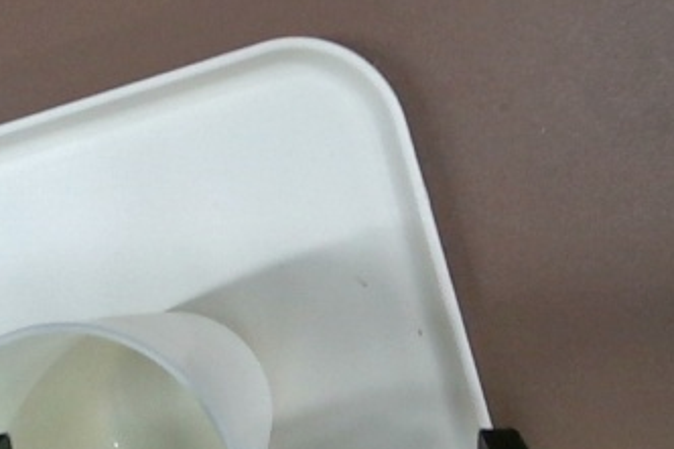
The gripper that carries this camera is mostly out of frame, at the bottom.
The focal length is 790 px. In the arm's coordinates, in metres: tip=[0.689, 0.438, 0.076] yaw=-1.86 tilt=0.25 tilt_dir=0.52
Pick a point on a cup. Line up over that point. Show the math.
Cup: pixel (137, 417)
Spot straight below the gripper: (304, 368)
Gap right in the picture ≈ -0.051 m
Gap up in the picture ≈ -0.015 m
Picture right, in the arm's axes = (cos(yaw), sin(yaw)) = (cos(-1.86), sin(-1.86)) = (-0.285, -0.958)
Picture up, in the arm's axes = (-sin(yaw), cos(yaw)) = (0.958, -0.285)
Move = gap right × picture right + gap up × picture up = -0.051 × (-0.285, -0.958) + (-0.015) × (0.958, -0.285) = (0.000, 0.053) m
Target = tip + move = (0.689, 0.438) + (0.000, 0.053) = (0.689, 0.491) m
Length of the move = √(0.000² + 0.053²) = 0.053 m
Lined up to begin with (within 0.02 m)? 0.053 ≥ 0.02, so no
